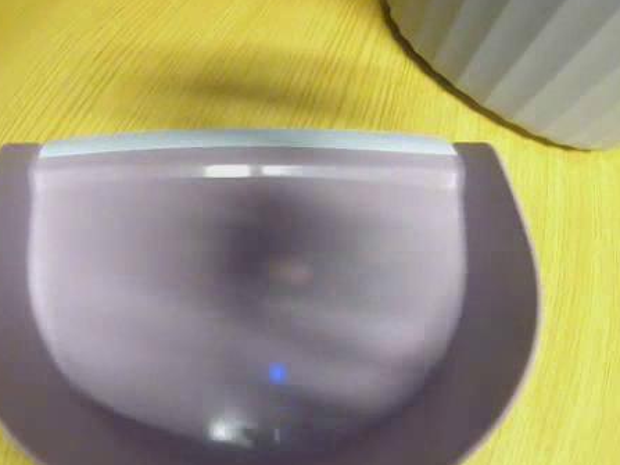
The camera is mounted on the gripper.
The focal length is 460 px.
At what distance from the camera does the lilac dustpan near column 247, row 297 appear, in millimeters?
164 mm
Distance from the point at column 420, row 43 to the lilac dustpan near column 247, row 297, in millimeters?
189 mm
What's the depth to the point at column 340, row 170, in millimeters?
182 mm
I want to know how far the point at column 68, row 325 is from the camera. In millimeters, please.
149 mm
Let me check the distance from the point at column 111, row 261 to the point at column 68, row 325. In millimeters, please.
34 mm
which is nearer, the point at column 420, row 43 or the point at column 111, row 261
the point at column 111, row 261
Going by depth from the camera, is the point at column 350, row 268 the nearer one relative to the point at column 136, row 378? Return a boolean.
false
